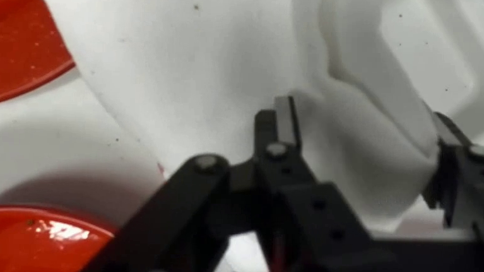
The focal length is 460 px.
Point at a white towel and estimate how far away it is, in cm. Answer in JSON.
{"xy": [214, 0], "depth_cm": 16.2}
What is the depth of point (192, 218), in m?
0.098
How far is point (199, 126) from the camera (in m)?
0.161
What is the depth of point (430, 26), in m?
0.244
